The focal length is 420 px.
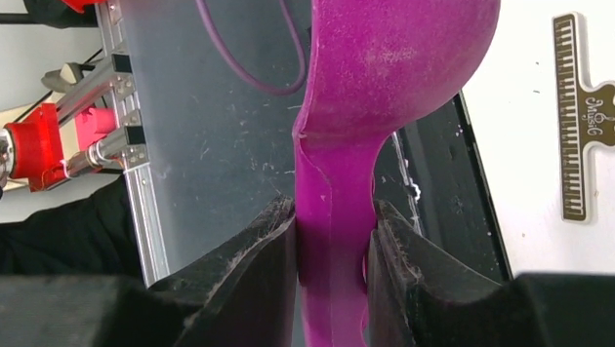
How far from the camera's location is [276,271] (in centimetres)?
9.6

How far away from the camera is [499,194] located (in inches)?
12.94

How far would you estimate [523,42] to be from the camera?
30.3 cm

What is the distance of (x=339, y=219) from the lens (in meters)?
0.116

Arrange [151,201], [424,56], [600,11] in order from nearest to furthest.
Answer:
[424,56]
[600,11]
[151,201]

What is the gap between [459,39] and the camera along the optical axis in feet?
0.266

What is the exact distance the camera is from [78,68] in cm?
199.0

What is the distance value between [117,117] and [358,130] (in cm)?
74.4

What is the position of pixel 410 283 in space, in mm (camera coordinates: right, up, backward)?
(17, -18, -70)

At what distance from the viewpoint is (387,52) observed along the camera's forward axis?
0.079 meters

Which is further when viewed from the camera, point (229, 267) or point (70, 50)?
point (70, 50)

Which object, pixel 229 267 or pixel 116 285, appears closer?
pixel 116 285

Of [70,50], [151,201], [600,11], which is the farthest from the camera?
[70,50]

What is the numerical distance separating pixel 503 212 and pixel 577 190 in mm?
59

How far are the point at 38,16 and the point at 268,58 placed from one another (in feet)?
2.798

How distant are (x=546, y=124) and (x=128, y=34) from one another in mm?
651

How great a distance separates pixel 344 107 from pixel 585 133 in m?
0.261

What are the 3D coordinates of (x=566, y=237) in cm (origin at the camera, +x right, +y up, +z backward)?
(19.2, -4.7, -29.8)

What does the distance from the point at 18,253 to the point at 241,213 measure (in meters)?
0.670

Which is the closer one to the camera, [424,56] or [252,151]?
[424,56]

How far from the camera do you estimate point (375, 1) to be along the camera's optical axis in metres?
0.076

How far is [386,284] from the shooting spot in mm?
91

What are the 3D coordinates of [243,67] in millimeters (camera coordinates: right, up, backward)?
(-77, 131, -520)
